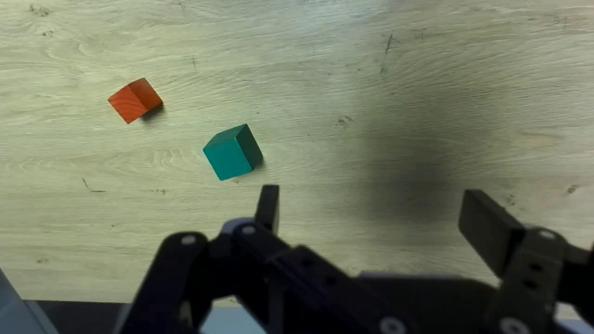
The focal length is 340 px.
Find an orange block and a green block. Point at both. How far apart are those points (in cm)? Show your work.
Orange block: pixel (135, 100), depth ≈ 42.1 cm
Green block: pixel (232, 152), depth ≈ 42.1 cm
Gap across the image ≈ 13.6 cm
Depth gap = 42.1 - 42.1 = 0.0 cm
Distance = sqrt(gap across the image^2 + depth gap^2) = sqrt(13.6^2 + 0.0^2) = 13.6 cm
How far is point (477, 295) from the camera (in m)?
0.089
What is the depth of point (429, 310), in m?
0.084
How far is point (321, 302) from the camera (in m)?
0.079
